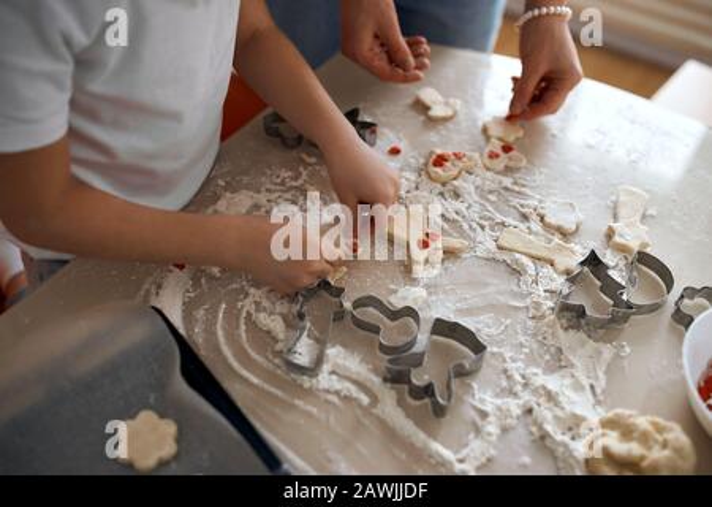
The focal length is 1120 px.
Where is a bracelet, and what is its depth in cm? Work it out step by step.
Position in the image: (543, 13)
Endpoints: (515, 22), (570, 8)
Span in pixels = √((570 - 515)² + (22 - 8)²) = 57 px
Real span ≈ 6.1 cm
Depth = focal length · real span / span in pixels = 1120 · 6.1 / 57 = 119.9 cm
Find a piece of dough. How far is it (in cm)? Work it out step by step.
Position in the image: (638, 446)
Endpoints: (587, 442), (693, 450)
Span in pixels = √((693 - 587)² + (450 - 442)²) = 106 px
Real span ≈ 8.3 cm
Depth = focal length · real span / span in pixels = 1120 · 8.3 / 106 = 87.7 cm
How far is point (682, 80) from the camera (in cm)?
159.3
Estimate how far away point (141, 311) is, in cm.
95.0
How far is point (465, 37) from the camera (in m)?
1.317
